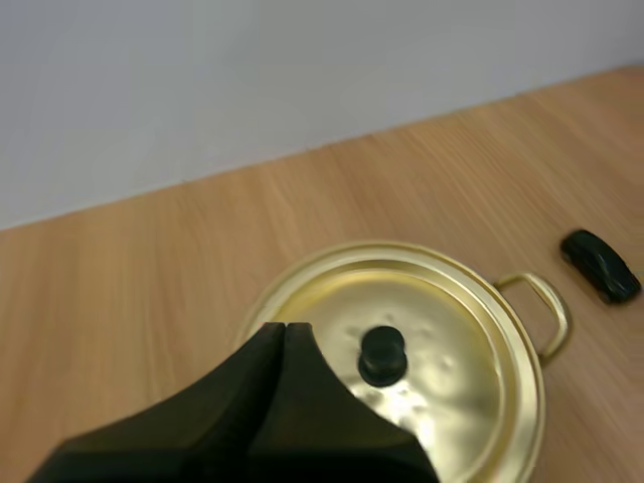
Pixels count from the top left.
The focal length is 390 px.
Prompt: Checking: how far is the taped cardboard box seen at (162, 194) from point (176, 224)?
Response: I can't spot any taped cardboard box.

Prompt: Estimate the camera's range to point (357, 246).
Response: 268 millimeters

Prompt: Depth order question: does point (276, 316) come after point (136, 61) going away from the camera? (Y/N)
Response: N

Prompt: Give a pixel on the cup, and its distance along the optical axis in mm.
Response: I can't find the cup in this picture.

